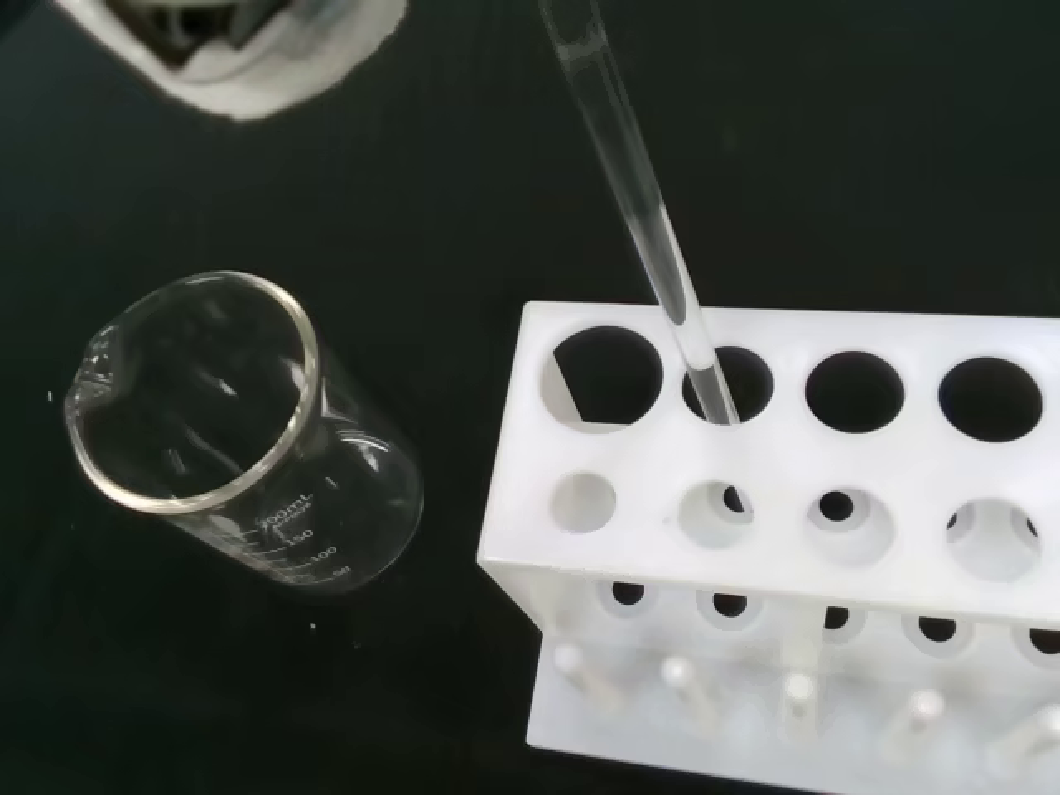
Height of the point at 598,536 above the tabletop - 0.09 meters
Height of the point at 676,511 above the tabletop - 0.09 meters
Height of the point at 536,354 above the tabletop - 0.09 meters
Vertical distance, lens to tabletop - 0.30 meters
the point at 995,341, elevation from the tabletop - 0.09 meters
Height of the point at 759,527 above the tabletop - 0.09 meters
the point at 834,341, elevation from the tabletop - 0.09 meters
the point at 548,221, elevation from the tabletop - 0.00 meters
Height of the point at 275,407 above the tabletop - 0.05 meters
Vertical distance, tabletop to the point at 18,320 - 0.00 meters
